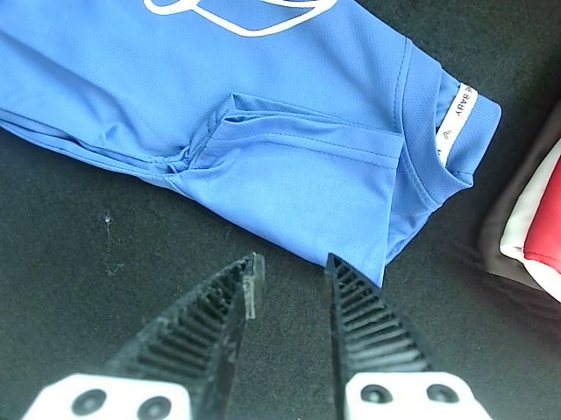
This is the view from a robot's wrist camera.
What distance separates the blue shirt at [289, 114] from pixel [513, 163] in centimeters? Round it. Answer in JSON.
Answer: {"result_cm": 14}
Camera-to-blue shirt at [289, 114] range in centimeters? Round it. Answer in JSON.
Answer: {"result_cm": 23}
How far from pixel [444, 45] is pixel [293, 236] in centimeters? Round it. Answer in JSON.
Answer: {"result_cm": 14}
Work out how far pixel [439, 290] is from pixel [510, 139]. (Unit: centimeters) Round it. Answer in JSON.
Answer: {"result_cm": 11}
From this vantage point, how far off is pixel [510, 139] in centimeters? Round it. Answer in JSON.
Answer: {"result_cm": 25}
